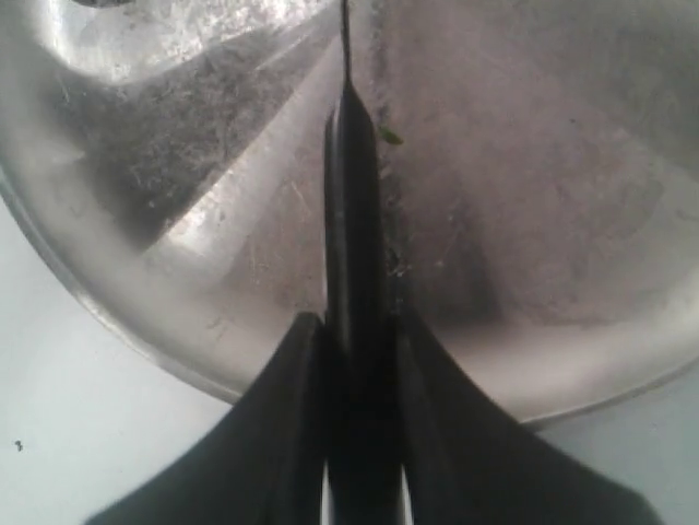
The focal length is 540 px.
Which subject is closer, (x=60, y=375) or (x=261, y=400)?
(x=261, y=400)

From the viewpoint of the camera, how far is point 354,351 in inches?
4.42

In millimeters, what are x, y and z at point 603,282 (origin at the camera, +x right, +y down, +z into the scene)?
(67, 11, 142)

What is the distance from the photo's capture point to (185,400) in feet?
0.55

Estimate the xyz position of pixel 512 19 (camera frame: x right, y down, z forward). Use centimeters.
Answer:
(4.5, -6.0, 14.8)

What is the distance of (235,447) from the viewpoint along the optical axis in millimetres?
72

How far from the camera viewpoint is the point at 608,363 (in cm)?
14.1

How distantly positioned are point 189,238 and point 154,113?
0.04 m

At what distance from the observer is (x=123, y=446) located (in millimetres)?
171

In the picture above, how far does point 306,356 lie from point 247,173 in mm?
76

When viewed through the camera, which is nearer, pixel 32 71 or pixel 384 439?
pixel 384 439

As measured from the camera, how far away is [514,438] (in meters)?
0.07

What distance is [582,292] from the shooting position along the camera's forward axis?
14.3 cm

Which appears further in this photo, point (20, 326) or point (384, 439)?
point (20, 326)

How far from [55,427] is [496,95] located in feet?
0.56

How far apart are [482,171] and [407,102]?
0.094ft

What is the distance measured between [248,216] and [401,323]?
0.07 metres

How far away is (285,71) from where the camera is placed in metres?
0.16

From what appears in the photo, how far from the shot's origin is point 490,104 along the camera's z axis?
0.15 m

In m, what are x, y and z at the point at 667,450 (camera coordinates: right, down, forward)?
(0.082, 0.054, 0.140)

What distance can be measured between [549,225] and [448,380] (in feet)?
0.24
